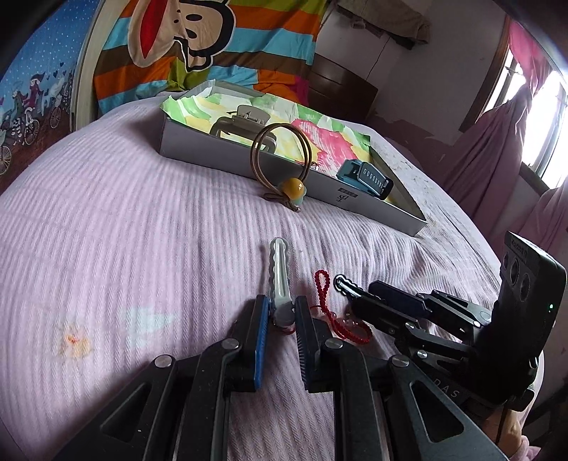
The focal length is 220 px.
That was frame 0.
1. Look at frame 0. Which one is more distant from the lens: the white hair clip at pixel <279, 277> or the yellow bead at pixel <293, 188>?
The yellow bead
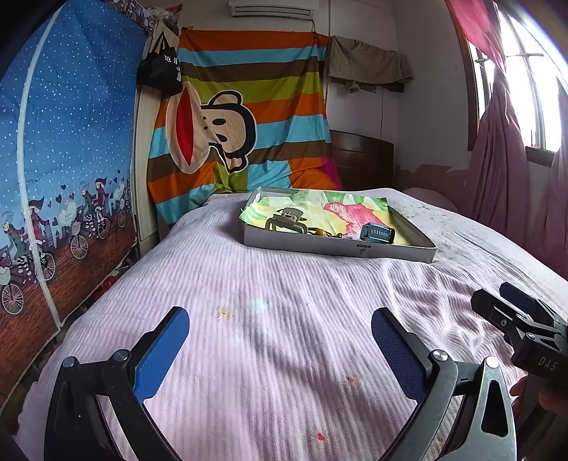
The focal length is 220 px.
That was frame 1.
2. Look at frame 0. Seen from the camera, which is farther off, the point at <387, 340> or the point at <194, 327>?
The point at <387, 340>
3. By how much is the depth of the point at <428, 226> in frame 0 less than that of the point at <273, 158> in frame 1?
109.2 centimetres
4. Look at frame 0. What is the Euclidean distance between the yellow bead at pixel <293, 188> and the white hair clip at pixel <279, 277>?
7.7 centimetres
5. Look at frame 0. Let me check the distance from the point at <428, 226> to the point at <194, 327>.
36.3 centimetres
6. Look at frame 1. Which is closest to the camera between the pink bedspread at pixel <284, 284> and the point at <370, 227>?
The pink bedspread at pixel <284, 284>
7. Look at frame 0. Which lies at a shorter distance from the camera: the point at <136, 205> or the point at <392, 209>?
The point at <136, 205>
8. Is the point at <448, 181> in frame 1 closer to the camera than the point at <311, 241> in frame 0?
Nope
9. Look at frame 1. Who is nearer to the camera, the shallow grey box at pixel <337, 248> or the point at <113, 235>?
The shallow grey box at pixel <337, 248>
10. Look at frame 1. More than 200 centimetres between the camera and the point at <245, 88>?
Nope
